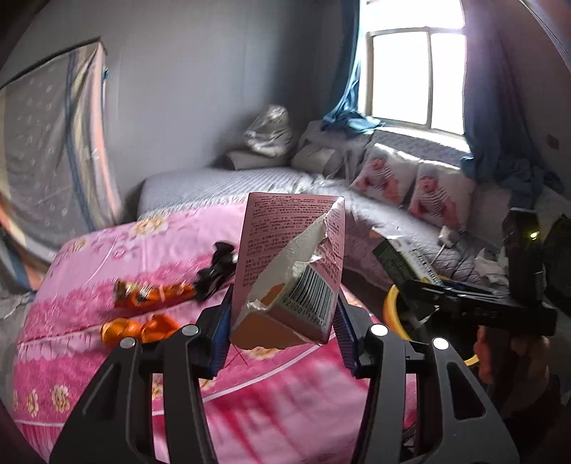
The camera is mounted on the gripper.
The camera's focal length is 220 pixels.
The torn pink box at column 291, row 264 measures 5 cm across.
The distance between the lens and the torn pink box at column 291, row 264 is 9 cm.
